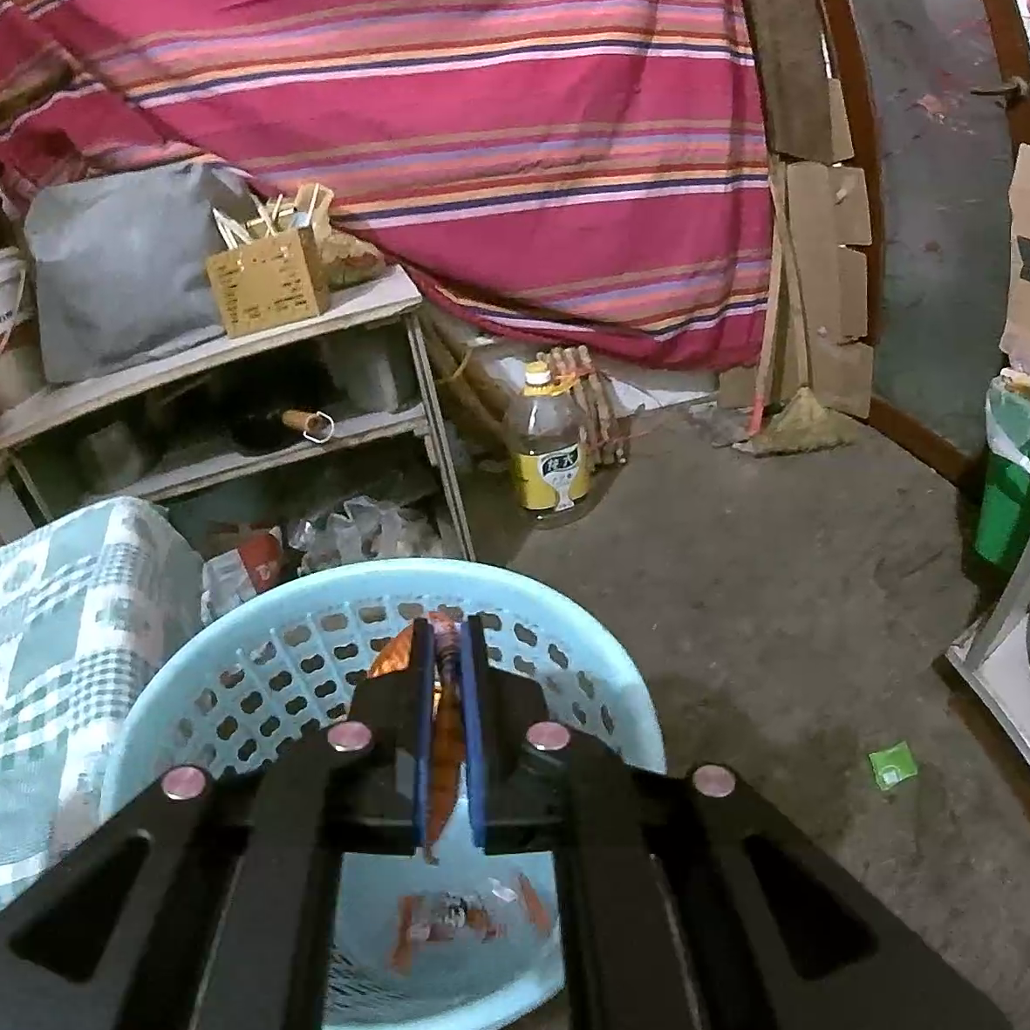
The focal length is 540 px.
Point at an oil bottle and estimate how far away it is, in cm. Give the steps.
Position in the image: (543, 420)
Opposite edges: (535, 361), (560, 524)
Size in pixels = sqrt((560 - 535)^2 + (524 - 361)^2) = 165 px
Physical size: about 34.5 cm
Depth = focal length * physical size / size in pixels = 540 * 34.5 / 165 = 112.9 cm
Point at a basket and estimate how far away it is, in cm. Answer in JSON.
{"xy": [272, 672], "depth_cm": 29.9}
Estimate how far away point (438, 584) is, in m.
0.294
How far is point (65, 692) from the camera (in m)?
0.275
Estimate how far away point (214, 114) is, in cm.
79.1
